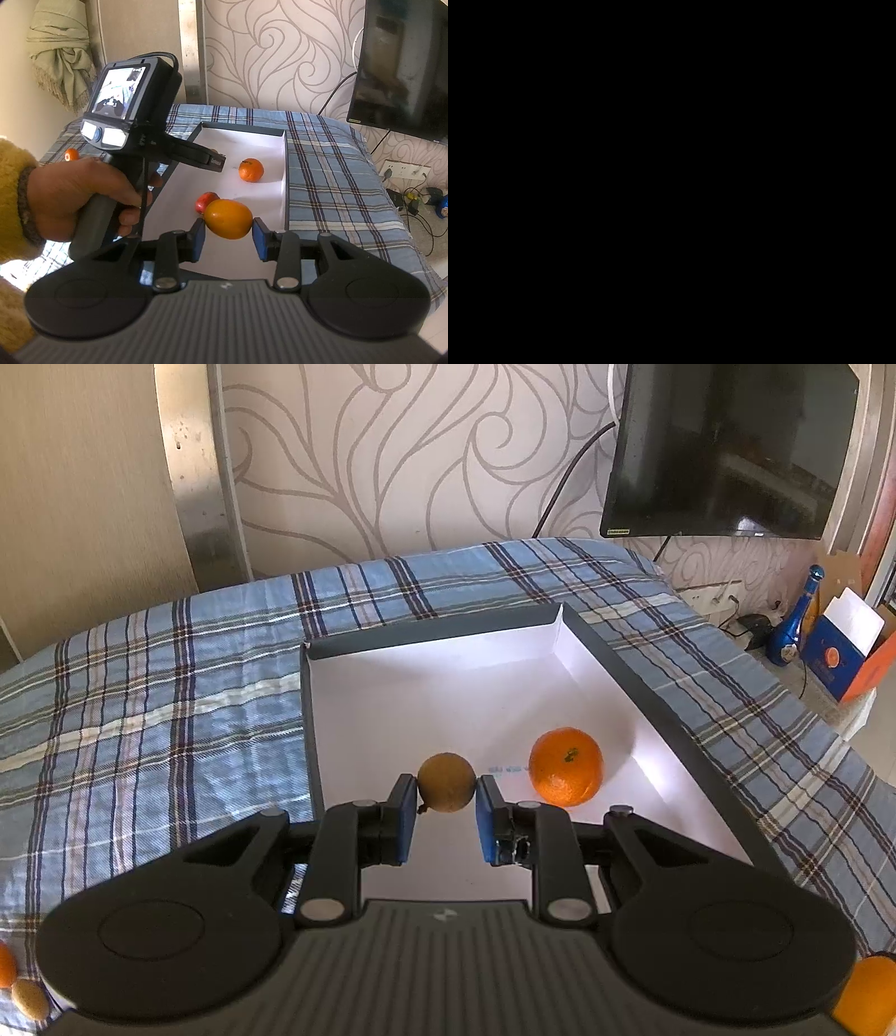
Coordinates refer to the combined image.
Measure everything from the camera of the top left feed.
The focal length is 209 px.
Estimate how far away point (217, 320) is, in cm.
4.2
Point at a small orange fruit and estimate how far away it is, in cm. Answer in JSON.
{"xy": [71, 154], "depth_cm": 36.5}
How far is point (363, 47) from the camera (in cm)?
38.9
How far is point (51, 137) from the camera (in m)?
0.557
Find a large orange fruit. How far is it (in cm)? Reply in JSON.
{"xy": [229, 218], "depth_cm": 13.4}
